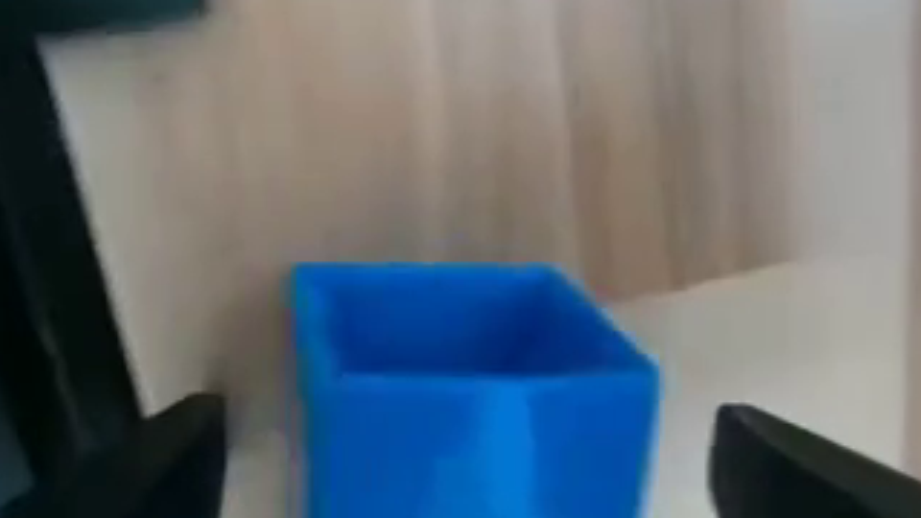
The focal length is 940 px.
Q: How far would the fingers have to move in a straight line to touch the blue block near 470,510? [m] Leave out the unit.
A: 0.028
